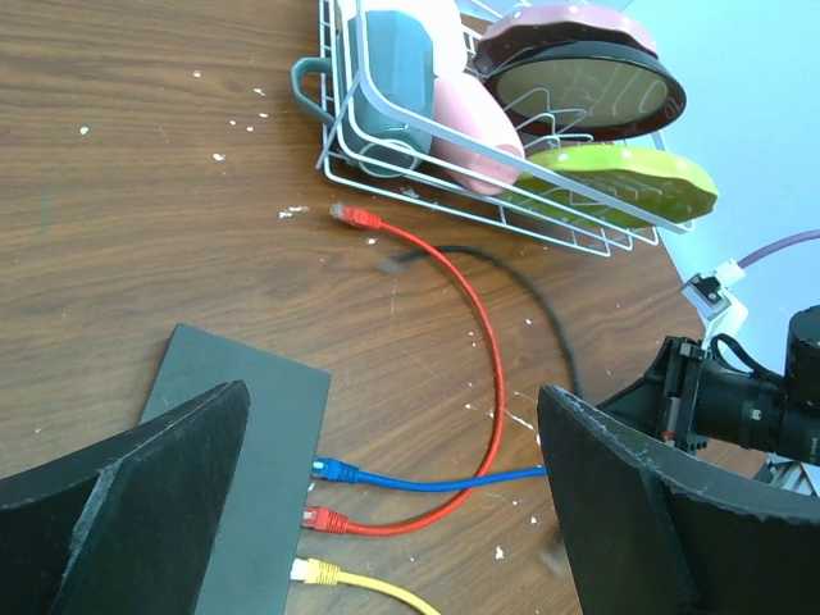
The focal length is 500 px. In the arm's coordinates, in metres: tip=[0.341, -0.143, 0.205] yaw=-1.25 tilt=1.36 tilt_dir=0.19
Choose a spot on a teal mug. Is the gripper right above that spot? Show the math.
Teal mug: pixel (400, 45)
Going straight down, the gripper lands at: (227, 480)
Error right in the image ≈ 0.050 m
Error up in the image ≈ 0.309 m
Image right, in the arm's axes = (cos(yaw), sin(yaw)) = (cos(-1.25), sin(-1.25)) = (0.315, -0.949)
Image up, in the arm's axes = (-sin(yaw), cos(yaw)) = (0.949, 0.315)
Move = error right * image right + error up * image up = 0.050 * (0.315, -0.949) + 0.309 * (0.949, 0.315) = (0.309, 0.050) m
Target = tip + move = (0.341, -0.143) + (0.309, 0.050) = (0.650, -0.093) m
Length of the move = sqrt(0.309^2 + 0.050^2) = 0.313 m
Lined up (within 0.02 m)? 0.313 >= 0.02, so no
